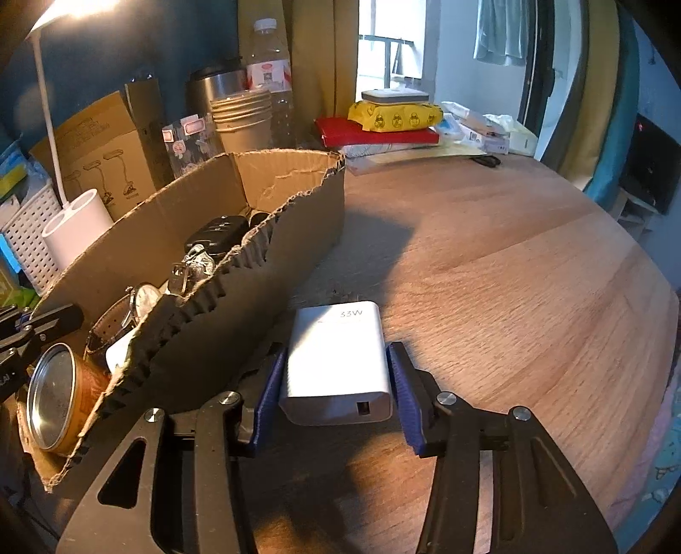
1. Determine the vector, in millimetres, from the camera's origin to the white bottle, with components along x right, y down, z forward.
(-90, -277, 255)
